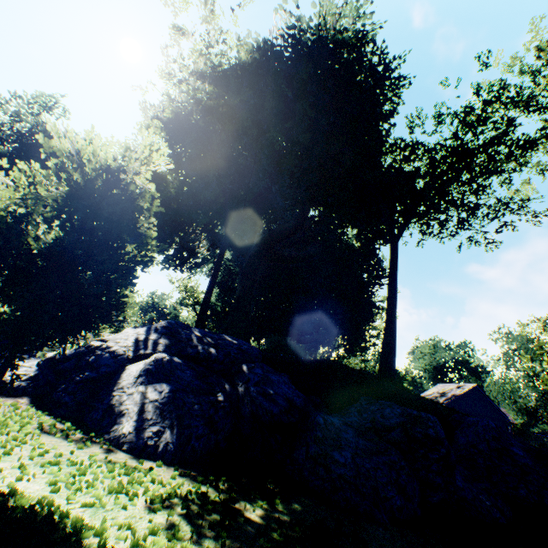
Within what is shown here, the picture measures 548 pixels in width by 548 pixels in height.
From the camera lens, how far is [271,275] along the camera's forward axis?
108ft

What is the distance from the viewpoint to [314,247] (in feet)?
93.7

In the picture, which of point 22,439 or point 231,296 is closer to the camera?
point 22,439

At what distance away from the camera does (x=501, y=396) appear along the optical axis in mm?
77812

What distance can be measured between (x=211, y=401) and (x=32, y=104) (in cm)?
4143

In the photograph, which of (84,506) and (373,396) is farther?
(373,396)

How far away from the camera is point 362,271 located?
104ft

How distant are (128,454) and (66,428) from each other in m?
1.59

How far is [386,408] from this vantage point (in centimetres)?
770

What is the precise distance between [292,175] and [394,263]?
39.5 ft

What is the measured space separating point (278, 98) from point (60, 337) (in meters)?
19.8

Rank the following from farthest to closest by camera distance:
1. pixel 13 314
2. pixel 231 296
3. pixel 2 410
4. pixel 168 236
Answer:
pixel 231 296
pixel 168 236
pixel 2 410
pixel 13 314

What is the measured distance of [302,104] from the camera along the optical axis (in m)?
18.5

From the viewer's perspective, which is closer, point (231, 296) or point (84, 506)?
point (84, 506)

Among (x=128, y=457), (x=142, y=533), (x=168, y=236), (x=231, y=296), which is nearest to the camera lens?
(x=142, y=533)

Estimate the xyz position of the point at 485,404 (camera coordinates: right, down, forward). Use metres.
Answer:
(36.21, 22.31, 46.81)

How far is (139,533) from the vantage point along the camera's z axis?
296cm

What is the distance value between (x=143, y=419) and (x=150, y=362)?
146cm

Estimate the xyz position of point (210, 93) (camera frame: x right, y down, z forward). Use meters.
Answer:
(-4.71, -13.31, 20.23)

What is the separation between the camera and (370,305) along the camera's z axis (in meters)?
31.4

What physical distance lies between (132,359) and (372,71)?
1867cm

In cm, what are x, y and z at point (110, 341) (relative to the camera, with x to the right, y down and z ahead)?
(-497, 204, 830)

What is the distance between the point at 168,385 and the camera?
6320 mm
